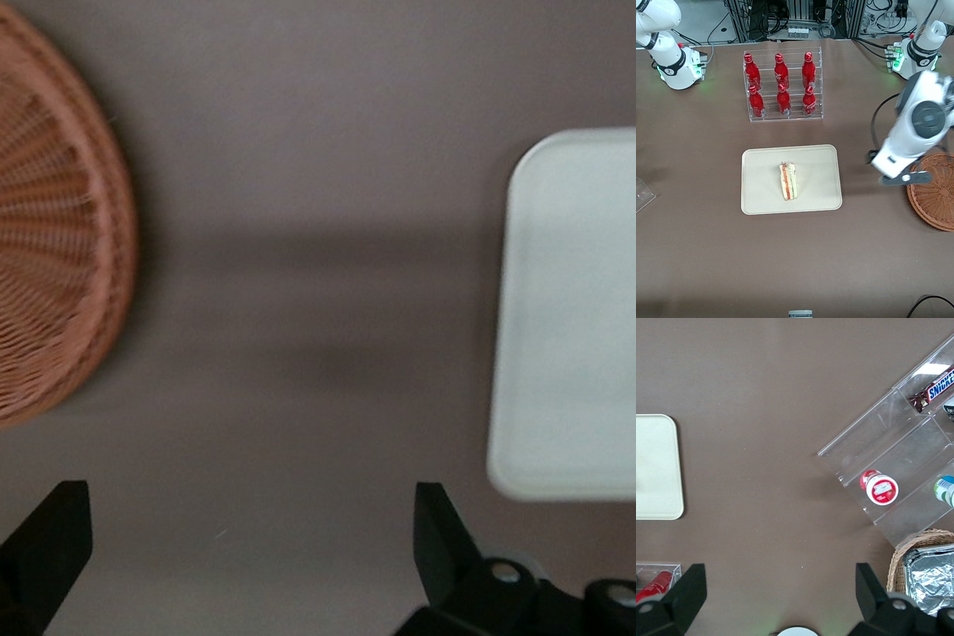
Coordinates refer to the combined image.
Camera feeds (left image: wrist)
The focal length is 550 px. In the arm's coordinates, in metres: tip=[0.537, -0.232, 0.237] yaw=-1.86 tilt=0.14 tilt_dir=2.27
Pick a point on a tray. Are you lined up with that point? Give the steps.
Tray: pixel (621, 307)
Spot straight below the gripper: (303, 297)
Gap right in the image ≈ 0.218 m
Gap up in the image ≈ -0.006 m
Image right, in the arm's axes = (cos(yaw), sin(yaw)) = (cos(-1.86), sin(-1.86)) = (-0.285, -0.958)
Image up, in the arm's axes = (-sin(yaw), cos(yaw)) = (0.958, -0.285)
Move = gap right × image right + gap up × image up = 0.218 × (-0.285, -0.958) + (-0.006) × (0.958, -0.285) = (-0.068, -0.207) m
Target = tip + move = (0.537, -0.232) + (-0.068, -0.207) = (0.469, -0.439) m
Distance to move = √((-0.068)² + (-0.207)²) = 0.218 m
Lined up (within 0.02 m)? 0.218 ≥ 0.02, so no
